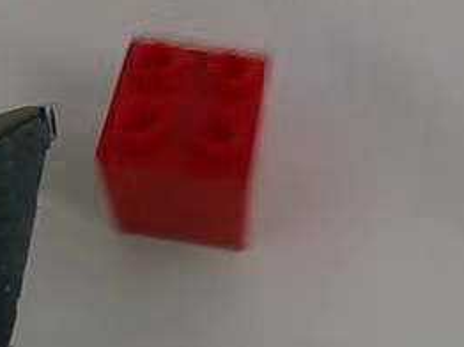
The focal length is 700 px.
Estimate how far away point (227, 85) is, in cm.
14.5
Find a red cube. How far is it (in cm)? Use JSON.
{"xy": [183, 140], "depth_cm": 13.9}
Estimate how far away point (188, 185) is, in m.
0.138
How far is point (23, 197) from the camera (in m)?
0.091
